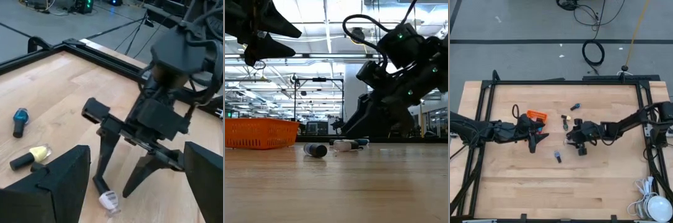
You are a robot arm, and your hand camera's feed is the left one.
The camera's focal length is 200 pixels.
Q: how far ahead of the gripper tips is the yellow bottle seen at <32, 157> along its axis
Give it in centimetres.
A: Something like 16.3 centimetres.
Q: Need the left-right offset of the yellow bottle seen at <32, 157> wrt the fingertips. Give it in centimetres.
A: 13.9 centimetres left.
